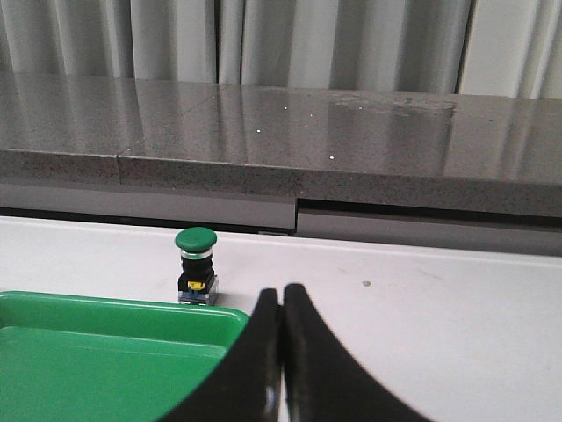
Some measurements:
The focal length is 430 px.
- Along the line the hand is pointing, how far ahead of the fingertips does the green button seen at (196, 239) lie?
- 0.260 m more.
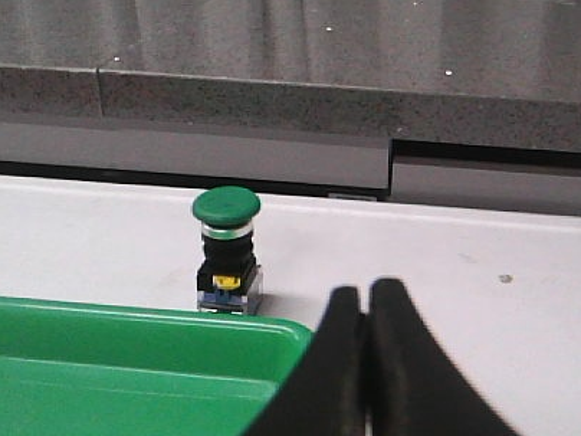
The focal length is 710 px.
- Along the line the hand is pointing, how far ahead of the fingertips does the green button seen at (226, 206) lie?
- 0.260 m more.
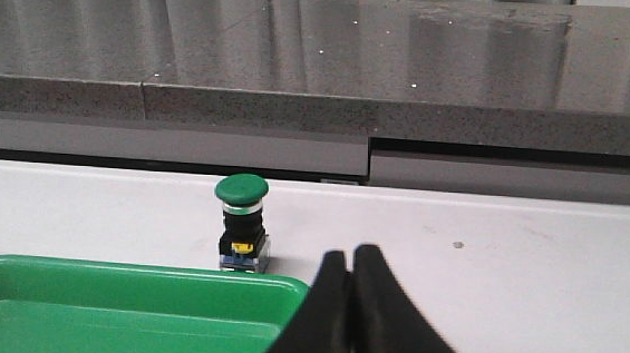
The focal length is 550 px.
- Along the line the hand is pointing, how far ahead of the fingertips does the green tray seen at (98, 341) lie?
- 0.190 m more.
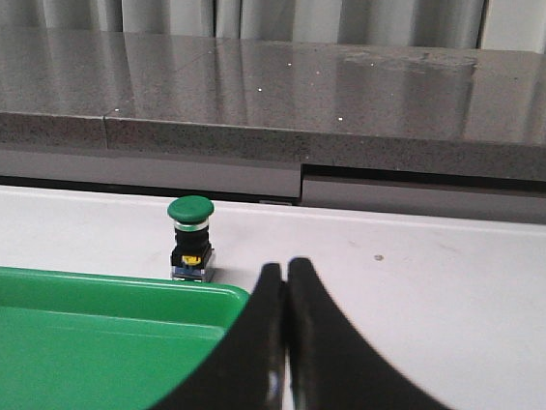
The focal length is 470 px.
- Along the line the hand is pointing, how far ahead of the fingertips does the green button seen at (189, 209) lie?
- 0.260 m more.
